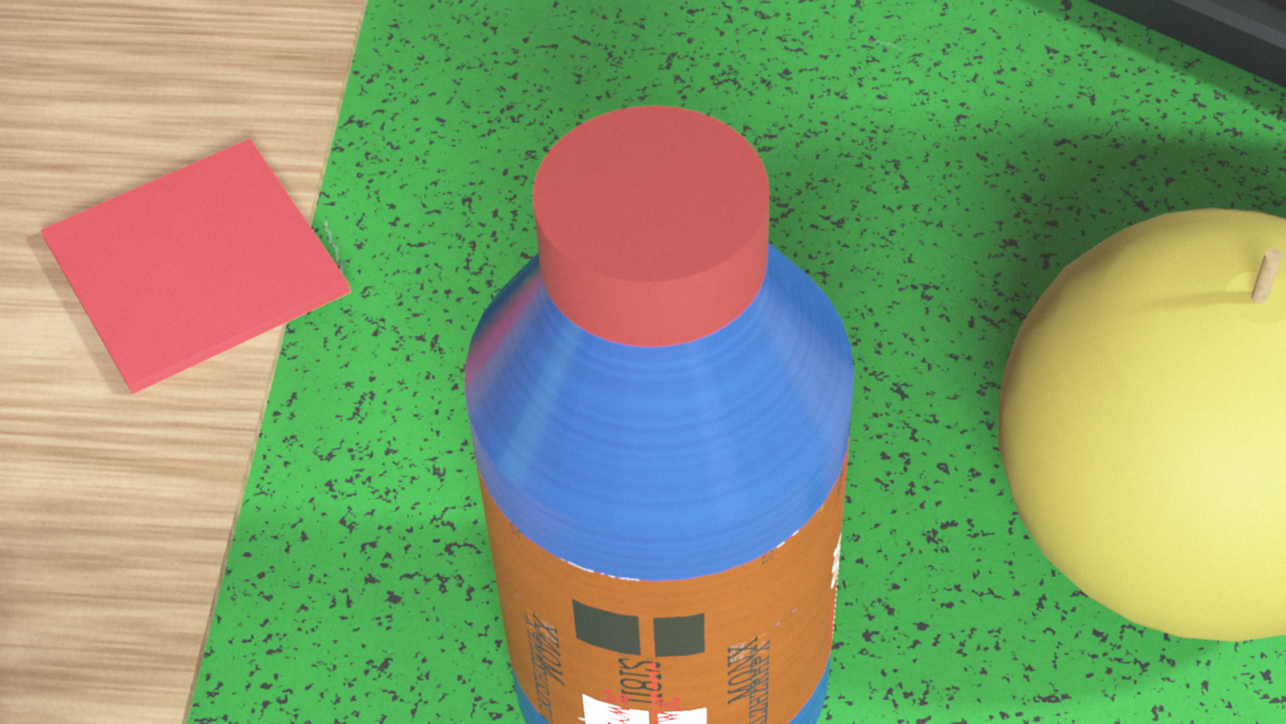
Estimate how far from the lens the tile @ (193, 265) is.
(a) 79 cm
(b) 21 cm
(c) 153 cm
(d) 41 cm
(d)
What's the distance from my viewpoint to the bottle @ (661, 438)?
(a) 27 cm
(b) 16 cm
(a)
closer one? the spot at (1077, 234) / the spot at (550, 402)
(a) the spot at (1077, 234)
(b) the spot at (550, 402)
(b)
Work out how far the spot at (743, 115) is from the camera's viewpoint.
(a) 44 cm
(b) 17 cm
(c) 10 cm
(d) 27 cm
(a)
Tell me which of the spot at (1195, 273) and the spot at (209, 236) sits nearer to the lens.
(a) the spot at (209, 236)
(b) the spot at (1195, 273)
(b)
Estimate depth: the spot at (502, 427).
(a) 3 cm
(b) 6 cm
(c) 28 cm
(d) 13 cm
(c)
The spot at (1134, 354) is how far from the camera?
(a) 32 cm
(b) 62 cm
(a)
